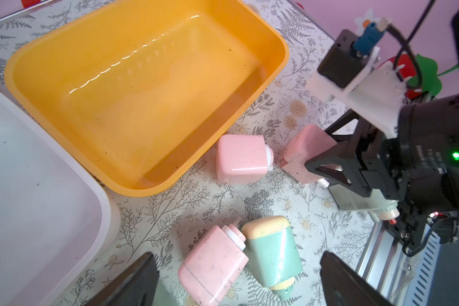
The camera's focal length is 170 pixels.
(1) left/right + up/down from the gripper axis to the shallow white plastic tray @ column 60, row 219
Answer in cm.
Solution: 23.7 cm left; 8.0 cm down
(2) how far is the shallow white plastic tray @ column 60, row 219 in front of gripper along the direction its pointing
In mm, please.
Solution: 107 mm
